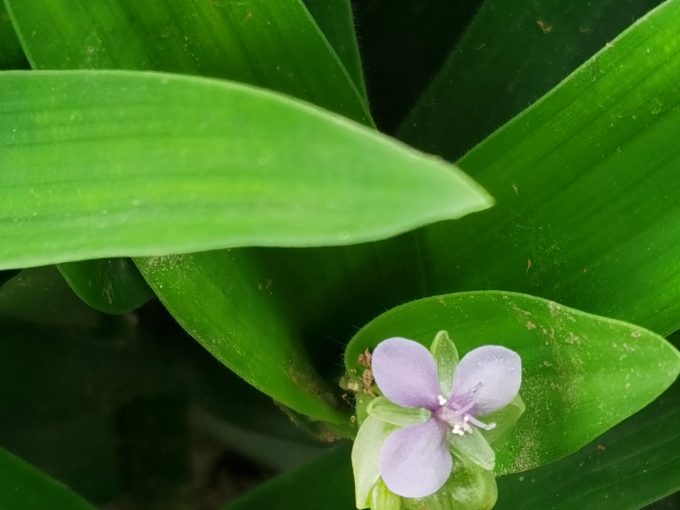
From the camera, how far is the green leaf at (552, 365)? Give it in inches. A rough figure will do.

6 inches.

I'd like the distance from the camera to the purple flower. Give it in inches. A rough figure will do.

6 inches.

